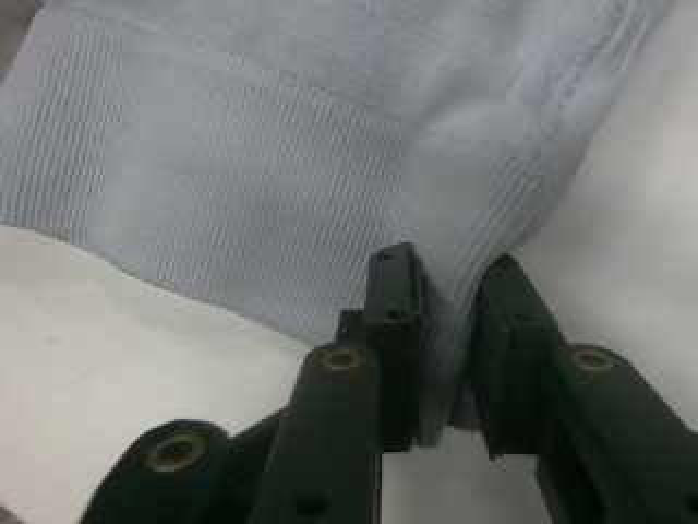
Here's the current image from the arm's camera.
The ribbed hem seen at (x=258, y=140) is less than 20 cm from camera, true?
yes
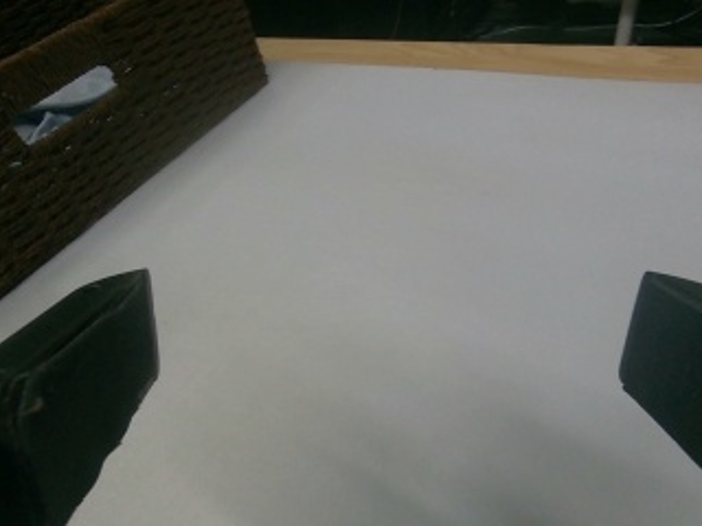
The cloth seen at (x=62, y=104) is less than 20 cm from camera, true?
no
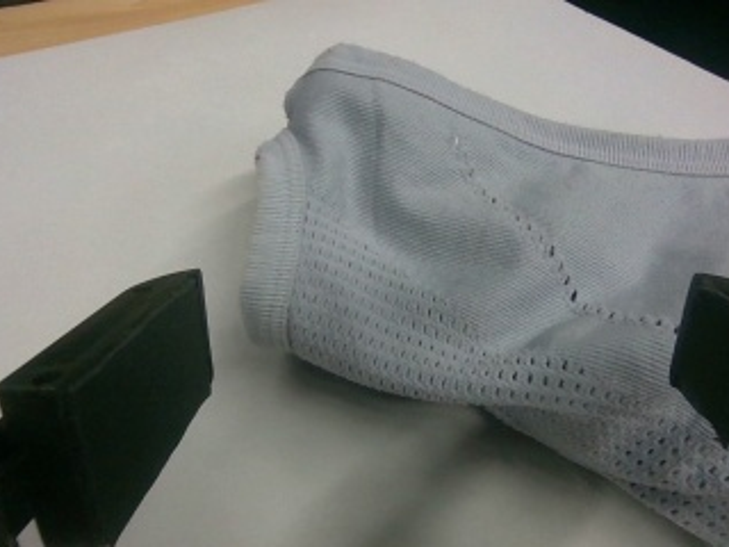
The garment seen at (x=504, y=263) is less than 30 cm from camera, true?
yes
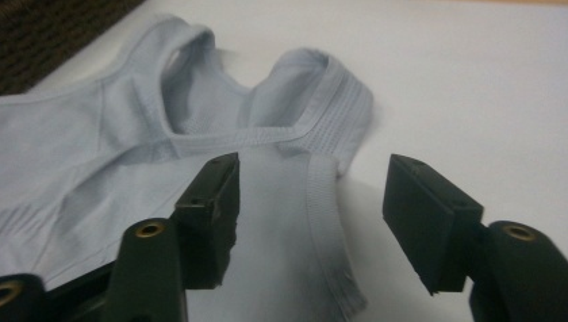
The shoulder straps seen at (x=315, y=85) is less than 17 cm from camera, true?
no
